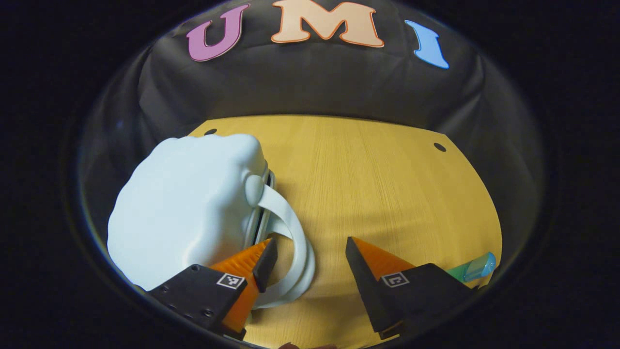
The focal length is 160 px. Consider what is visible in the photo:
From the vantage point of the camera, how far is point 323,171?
1.081ft

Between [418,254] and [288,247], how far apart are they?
224 millimetres

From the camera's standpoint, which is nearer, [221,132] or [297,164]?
[297,164]

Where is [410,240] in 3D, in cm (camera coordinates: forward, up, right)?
(21.0, -12.6, 17.8)

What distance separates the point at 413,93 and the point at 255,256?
64.6cm

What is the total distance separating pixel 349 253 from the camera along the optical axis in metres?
0.137

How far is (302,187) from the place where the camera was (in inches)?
11.85

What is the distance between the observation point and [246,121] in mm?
516

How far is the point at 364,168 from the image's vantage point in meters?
0.335

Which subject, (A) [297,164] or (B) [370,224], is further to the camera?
(A) [297,164]

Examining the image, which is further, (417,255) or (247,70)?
(247,70)

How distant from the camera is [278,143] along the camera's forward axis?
16.11 inches

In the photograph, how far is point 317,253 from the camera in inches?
8.24

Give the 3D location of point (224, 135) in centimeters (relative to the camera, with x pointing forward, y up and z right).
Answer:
(45.6, 16.1, -28.8)

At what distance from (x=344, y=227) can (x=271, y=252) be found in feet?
0.489

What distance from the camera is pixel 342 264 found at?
195 millimetres

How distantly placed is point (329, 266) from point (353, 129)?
43.4cm
